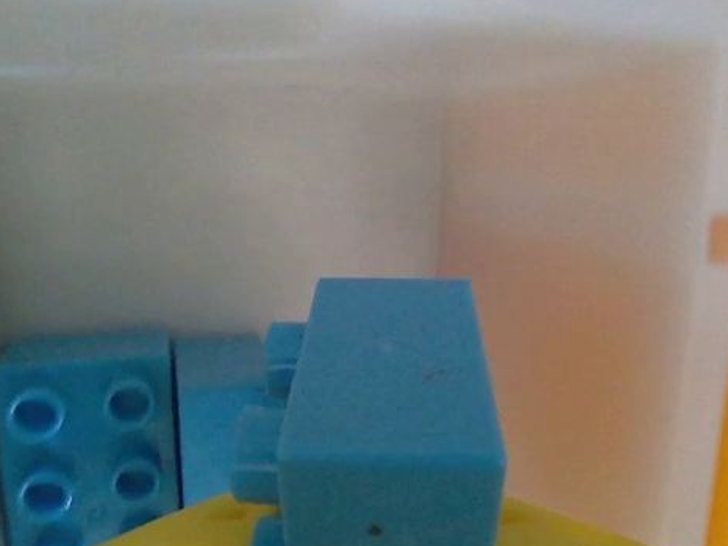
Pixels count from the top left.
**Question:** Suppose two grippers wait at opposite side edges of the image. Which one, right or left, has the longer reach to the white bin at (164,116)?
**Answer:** Right

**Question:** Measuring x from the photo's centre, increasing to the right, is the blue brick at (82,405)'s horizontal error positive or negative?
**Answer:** Negative

